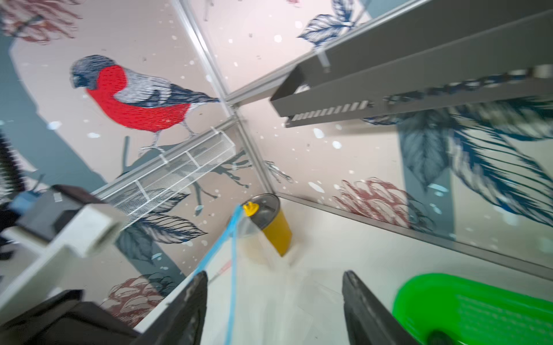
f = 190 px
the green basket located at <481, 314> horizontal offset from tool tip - 10.8 inches to the right
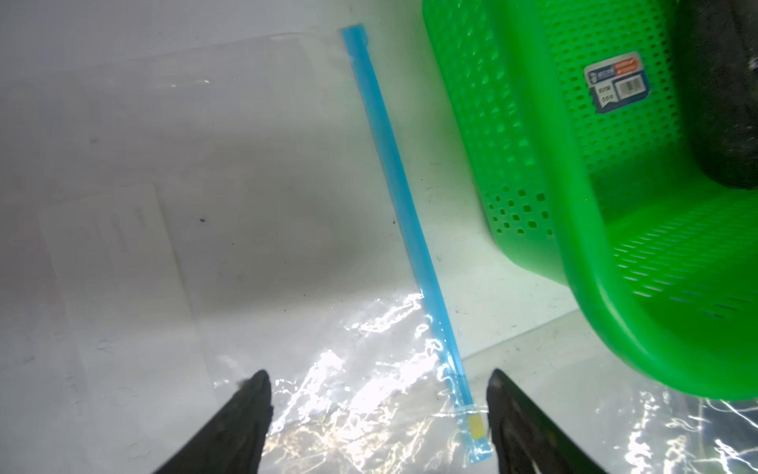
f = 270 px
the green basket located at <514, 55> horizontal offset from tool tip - 2.0 inches to the right
